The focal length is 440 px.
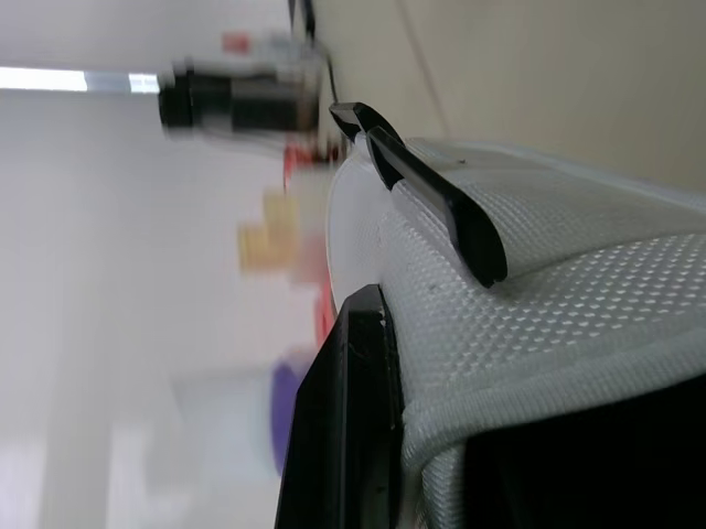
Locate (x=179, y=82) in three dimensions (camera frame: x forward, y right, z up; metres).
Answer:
(0.543, -0.221, 0.227)

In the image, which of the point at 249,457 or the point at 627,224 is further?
the point at 249,457

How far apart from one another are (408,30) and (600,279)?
0.922 ft

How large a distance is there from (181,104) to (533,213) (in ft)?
1.859

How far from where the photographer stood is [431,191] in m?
0.067

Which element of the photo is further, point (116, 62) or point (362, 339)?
point (116, 62)

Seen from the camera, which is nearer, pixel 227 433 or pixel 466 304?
pixel 466 304

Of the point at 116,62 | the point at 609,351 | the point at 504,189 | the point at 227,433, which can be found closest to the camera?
the point at 609,351

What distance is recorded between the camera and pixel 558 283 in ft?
0.197

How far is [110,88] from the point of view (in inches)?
34.25

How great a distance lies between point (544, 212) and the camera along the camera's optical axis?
7.0 cm

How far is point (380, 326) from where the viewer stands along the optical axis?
2.70 inches

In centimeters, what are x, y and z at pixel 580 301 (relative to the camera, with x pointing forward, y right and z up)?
(5.8, 3.1, -0.5)

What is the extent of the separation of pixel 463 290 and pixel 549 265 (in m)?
0.013

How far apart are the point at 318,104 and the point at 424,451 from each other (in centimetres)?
57.5

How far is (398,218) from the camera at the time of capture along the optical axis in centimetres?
8.2

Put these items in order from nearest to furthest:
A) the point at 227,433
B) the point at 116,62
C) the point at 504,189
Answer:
the point at 504,189 < the point at 227,433 < the point at 116,62

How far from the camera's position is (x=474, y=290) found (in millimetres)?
61

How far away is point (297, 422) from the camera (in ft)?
0.199

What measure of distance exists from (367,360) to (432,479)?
1.8 cm

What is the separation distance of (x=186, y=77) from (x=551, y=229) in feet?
1.924

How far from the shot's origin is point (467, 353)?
0.190 feet

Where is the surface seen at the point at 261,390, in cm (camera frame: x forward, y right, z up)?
(40.2, -8.6, -11.9)
